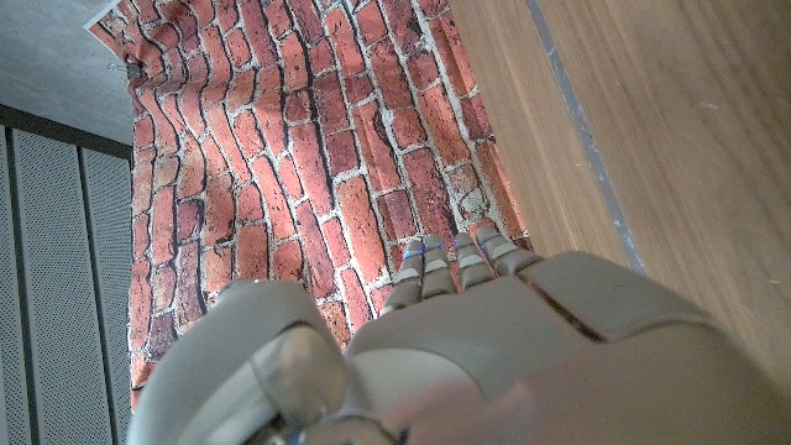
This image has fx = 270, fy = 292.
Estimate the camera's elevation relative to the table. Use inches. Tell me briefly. It's 5.5 inches up.
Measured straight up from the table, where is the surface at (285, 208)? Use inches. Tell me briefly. It's 17.7 inches up.
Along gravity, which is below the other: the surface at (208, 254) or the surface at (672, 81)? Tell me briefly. The surface at (672, 81) is lower.
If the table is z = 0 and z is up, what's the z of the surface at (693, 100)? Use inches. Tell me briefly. Its height is 0.0 inches.
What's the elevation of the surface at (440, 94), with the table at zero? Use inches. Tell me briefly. It's 2.6 inches up.
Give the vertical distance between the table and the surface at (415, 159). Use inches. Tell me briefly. It's 5.9 inches up.
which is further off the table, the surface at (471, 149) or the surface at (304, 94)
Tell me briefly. The surface at (304, 94) is higher.
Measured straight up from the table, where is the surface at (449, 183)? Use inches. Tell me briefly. Its height is 4.1 inches.
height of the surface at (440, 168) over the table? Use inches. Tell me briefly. Its height is 4.4 inches.
